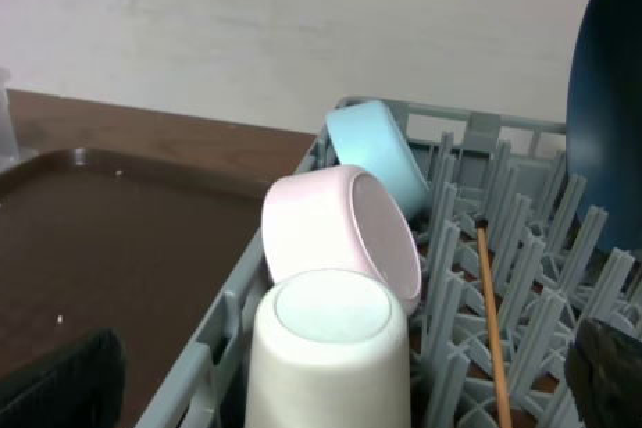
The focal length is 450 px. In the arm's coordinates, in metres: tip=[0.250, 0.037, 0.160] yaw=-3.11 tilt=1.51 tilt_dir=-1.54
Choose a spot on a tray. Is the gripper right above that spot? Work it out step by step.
Tray: pixel (95, 241)
Going straight down, the gripper lands: below the picture
Error right in the picture ≈ -0.206 m
Error up in the picture ≈ 0.256 m
Picture right, in the arm's axes = (cos(yaw), sin(yaw)) = (cos(-3.11), sin(-3.11)) = (-1.000, -0.032)
Picture up, in the arm's axes = (-sin(yaw), cos(yaw)) = (0.032, -1.000)
Move = error right · picture right + error up · picture up = -0.206 · (-1.000, -0.032) + 0.256 · (0.032, -1.000) = (0.214, -0.249) m
New position = tip + move = (0.250, 0.037) + (0.214, -0.249) = (0.464, -0.212) m
Distance to move = √(0.214² + (-0.249)²) = 0.328 m
Lined up (within 0.02 m)? 0.328 ≥ 0.02, so no
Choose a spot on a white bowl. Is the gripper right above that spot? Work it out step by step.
White bowl: pixel (330, 395)
Going straight down, the gripper lands: below the picture
Error right in the picture ≈ 0.000 m
Error up in the picture ≈ 0.030 m
Picture right, in the arm's axes = (cos(yaw), sin(yaw)) = (cos(-3.11), sin(-3.11)) = (-1.000, -0.032)
Picture up, in the arm's axes = (-sin(yaw), cos(yaw)) = (0.032, -1.000)
Move = error right · picture right + error up · picture up = 0.000 · (-1.000, -0.032) + 0.030 · (0.032, -1.000) = (0.001, -0.030) m
New position = tip + move = (0.250, 0.037) + (0.001, -0.030) = (0.251, 0.007) m
Distance to move = √(0.001² + (-0.030)²) = 0.030 m
Lined up (within 0.02 m)? 0.030 ≥ 0.02, so no
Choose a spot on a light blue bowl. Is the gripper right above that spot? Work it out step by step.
Light blue bowl: pixel (368, 142)
Going straight down, the gripper lands: below the picture
Error right in the picture ≈ 0.023 m
Error up in the picture ≈ 0.249 m
Picture right, in the arm's axes = (cos(yaw), sin(yaw)) = (cos(-3.11), sin(-3.11)) = (-1.000, -0.032)
Picture up, in the arm's axes = (-sin(yaw), cos(yaw)) = (0.032, -1.000)
Move = error right · picture right + error up · picture up = 0.023 · (-1.000, -0.032) + 0.249 · (0.032, -1.000) = (-0.015, -0.250) m
New position = tip + move = (0.250, 0.037) + (-0.015, -0.250) = (0.235, -0.213) m
Distance to move = √((-0.015)² + (-0.250)²) = 0.250 m
Lined up (within 0.02 m)? 0.250 ≥ 0.02, so no
